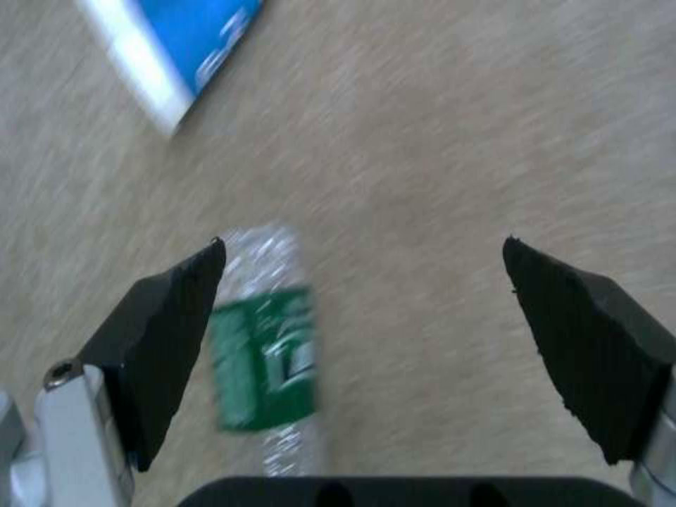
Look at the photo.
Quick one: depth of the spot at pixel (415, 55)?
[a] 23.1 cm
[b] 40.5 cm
[a]
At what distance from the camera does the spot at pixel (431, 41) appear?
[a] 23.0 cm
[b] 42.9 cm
[a]
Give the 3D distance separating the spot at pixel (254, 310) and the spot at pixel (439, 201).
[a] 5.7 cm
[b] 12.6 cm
[b]
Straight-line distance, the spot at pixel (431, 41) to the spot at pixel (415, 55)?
1.3 cm
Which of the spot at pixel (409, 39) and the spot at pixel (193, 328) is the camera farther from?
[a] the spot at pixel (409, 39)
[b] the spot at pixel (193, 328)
[a]
